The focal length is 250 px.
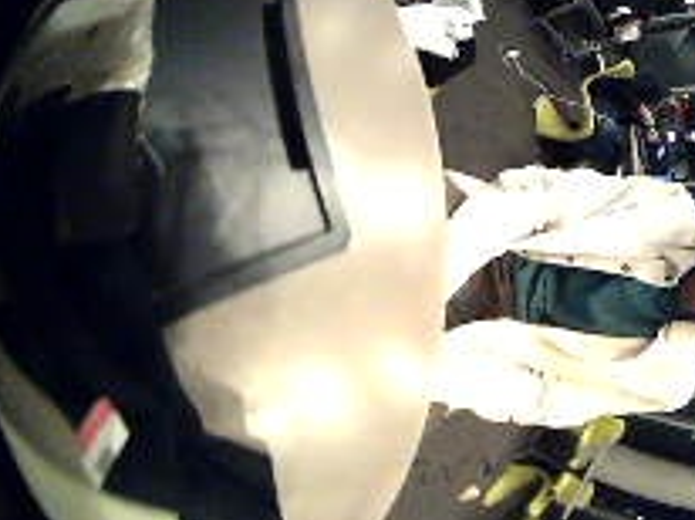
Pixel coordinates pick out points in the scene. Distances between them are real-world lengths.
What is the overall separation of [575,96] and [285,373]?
341.5cm

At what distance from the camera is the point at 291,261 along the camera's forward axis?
147 mm

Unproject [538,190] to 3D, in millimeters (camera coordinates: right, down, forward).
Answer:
(328, -125, 350)

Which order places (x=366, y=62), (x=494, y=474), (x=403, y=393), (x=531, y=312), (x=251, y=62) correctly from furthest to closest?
1. (x=494, y=474)
2. (x=531, y=312)
3. (x=403, y=393)
4. (x=366, y=62)
5. (x=251, y=62)

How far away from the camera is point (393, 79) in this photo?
0.541ft

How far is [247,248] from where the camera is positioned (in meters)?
0.14

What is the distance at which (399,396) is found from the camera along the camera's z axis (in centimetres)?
18.6

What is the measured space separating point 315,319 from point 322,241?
4.8 centimetres

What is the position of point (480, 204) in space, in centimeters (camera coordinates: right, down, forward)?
(22.1, -9.6, 38.0)

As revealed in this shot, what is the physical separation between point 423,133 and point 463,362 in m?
0.38

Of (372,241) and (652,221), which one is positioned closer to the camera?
(372,241)

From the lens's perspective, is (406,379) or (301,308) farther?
(406,379)

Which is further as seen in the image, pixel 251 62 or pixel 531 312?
pixel 531 312

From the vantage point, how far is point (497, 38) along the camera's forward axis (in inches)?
46.34

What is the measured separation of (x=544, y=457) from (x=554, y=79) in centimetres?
371.0

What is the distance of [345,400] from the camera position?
0.555 ft

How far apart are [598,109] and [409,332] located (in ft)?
6.82

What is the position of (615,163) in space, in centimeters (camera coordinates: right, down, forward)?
(176.8, -67.8, 100.7)

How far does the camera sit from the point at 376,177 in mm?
167

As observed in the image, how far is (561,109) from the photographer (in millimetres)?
1274

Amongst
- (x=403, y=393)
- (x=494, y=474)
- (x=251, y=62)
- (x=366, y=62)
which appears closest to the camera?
(x=251, y=62)

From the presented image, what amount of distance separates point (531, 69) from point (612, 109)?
76.3 centimetres

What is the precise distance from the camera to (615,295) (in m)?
0.26
